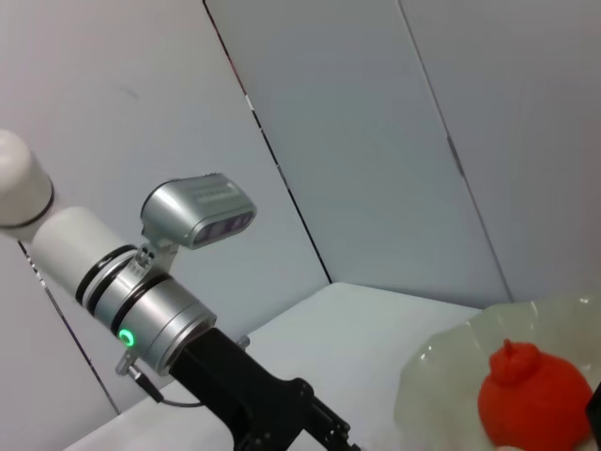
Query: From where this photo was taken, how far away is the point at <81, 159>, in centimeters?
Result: Depth: 83.6 cm.
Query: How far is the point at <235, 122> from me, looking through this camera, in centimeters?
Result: Roughly 93.6 cm.
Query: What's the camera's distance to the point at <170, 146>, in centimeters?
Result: The camera is 89.1 cm from the point at <170, 146>.
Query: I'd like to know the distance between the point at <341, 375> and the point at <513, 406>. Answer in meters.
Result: It comes to 0.280 m.
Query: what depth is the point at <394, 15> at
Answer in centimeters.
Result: Roughly 59.6 cm from the viewpoint.
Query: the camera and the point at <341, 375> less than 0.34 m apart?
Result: Nope.
